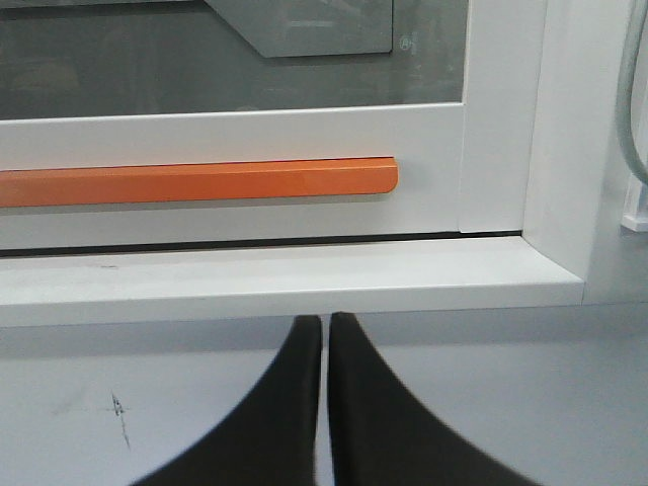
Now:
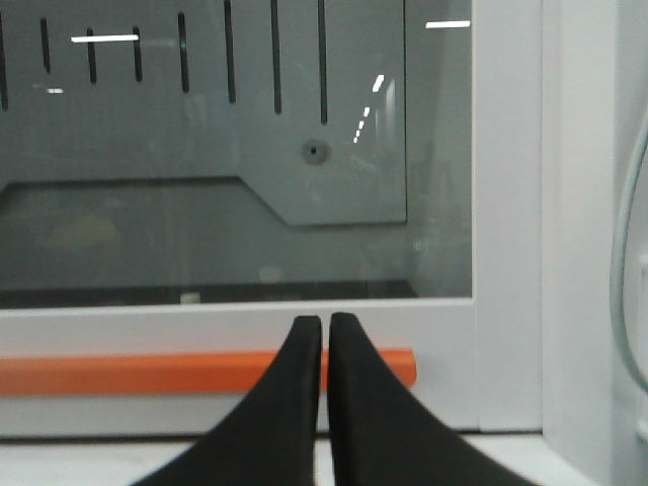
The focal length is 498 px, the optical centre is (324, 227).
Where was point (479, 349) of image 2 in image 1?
[465, 153]
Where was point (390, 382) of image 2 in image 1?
on the gripper
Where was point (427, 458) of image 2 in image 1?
on the gripper
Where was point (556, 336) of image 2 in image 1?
[547, 134]
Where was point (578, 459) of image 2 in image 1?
[557, 255]
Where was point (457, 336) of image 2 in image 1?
[442, 140]
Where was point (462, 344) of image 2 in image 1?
[447, 149]
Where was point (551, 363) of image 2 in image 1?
[539, 164]
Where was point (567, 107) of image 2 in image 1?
out of view
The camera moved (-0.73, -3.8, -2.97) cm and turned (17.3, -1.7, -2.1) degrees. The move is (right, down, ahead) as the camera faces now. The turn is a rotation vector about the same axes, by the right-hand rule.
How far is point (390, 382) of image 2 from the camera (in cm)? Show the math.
In image 1: it moves with the camera, so can't triangulate
Estimated depth ~ 8.6 cm
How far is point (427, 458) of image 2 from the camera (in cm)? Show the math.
In image 1: it moves with the camera, so can't triangulate
Estimated depth ~ 6.4 cm
